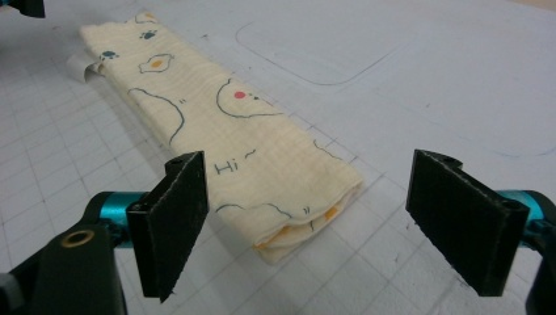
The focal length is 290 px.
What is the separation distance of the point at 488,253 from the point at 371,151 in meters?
0.117

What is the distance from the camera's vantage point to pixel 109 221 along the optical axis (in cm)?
7.0

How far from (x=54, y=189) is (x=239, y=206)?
5.45 inches

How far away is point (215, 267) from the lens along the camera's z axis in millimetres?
144

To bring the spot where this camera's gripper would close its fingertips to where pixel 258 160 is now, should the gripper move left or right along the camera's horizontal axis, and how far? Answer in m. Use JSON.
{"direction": "left", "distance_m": 0.020}

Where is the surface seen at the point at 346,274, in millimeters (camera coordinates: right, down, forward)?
(33, 56, 136)

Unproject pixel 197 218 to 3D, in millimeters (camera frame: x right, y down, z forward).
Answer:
(-26, 20, 93)

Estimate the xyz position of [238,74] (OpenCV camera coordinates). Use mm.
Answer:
(-35, -73, 250)

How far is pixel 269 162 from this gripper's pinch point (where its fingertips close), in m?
0.052

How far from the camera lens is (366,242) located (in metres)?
0.145

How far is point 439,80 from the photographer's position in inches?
8.64

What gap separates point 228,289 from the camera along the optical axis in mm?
136

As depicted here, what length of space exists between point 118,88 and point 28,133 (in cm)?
7.7

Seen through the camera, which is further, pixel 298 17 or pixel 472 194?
pixel 298 17

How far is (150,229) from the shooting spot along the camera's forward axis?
67mm

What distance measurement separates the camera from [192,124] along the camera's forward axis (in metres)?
0.185

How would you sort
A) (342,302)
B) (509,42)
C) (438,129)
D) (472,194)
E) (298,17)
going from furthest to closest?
(298,17), (509,42), (438,129), (342,302), (472,194)

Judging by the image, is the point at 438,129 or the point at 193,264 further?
the point at 438,129

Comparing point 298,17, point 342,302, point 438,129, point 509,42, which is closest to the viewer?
point 342,302

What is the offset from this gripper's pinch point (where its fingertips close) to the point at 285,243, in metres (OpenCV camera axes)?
(-0.005, 0.034, 0.023)

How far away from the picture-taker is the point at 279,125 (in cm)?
17.5

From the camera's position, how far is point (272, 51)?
0.267m

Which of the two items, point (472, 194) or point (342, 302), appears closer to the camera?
point (472, 194)

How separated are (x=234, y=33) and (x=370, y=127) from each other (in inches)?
7.31

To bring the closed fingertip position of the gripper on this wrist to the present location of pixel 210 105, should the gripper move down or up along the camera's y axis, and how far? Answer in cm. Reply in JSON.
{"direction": "up", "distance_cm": 4.2}

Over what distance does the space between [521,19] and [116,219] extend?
0.359 metres

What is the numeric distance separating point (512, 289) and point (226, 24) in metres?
0.320
